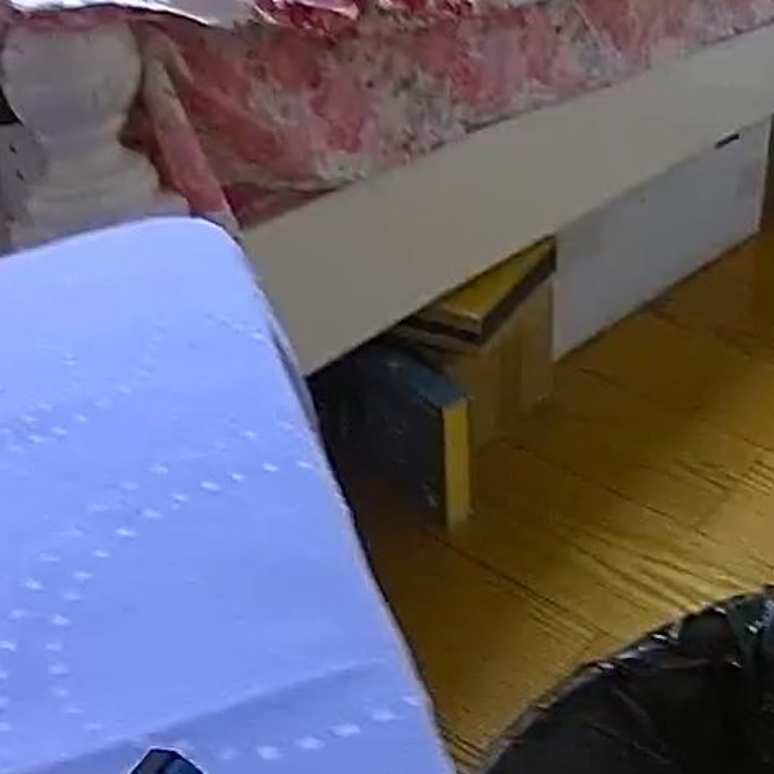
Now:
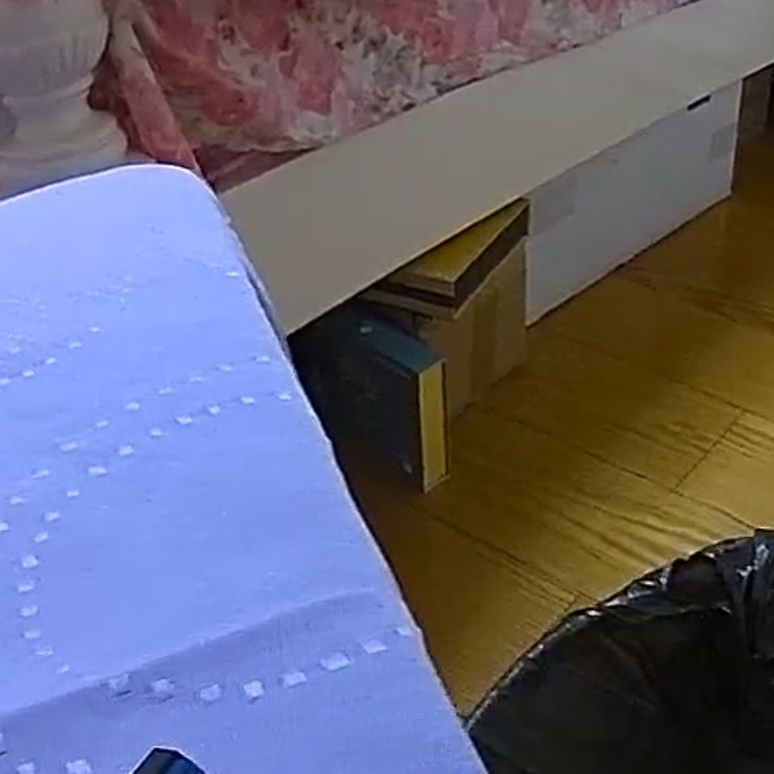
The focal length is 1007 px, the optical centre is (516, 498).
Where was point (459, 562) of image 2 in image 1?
[481, 597]
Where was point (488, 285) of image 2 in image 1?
[515, 322]
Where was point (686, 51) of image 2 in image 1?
[715, 89]
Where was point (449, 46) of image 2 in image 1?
[478, 85]
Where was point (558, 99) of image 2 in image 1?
[587, 137]
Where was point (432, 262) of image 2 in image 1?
[459, 299]
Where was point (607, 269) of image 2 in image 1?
[635, 305]
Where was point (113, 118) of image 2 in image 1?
[145, 156]
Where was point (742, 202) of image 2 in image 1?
[769, 239]
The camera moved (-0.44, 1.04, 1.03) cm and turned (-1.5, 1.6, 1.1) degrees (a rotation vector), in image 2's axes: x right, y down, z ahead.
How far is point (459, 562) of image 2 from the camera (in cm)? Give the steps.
Match in image 1: (481, 597)
Lens distortion: small
With the camera's turn undone = (481, 597) rotated by (1.5, -1.6, -1.1) degrees = (455, 571)
Shift in y = 571 - 562 = 9 px, too small to triangulate
Depth by eye ≈ 102.2 cm
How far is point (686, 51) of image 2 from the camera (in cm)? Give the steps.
Match in image 1: (715, 89)
Lens distortion: too large to triangulate
Depth by eye ≈ 129.5 cm
